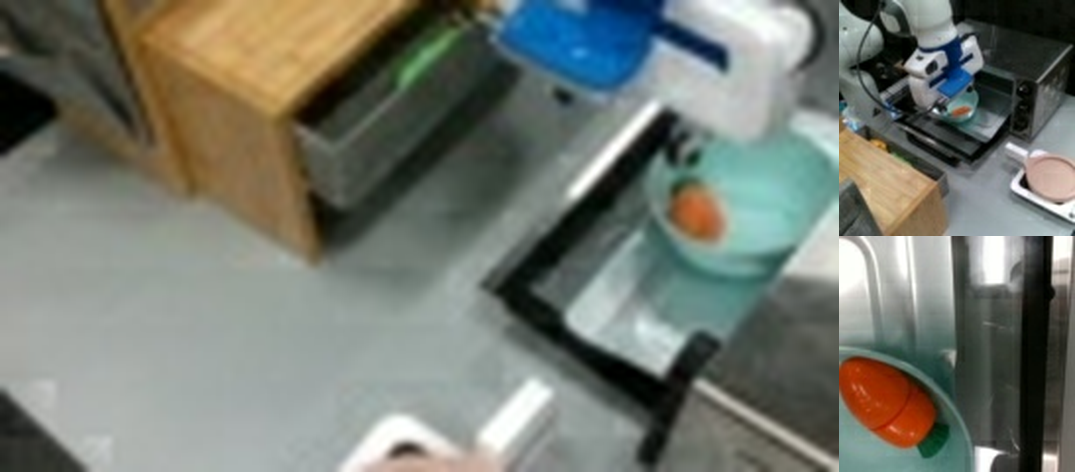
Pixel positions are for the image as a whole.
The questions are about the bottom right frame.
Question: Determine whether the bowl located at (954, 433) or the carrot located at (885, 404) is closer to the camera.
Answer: carrot

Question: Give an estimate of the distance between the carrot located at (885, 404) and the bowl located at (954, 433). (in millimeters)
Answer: 49

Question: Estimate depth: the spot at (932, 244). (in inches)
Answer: 6.7

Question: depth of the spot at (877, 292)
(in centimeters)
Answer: 17.4

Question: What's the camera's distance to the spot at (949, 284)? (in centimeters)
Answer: 17.6

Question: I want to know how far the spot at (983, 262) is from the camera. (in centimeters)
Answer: 19.5

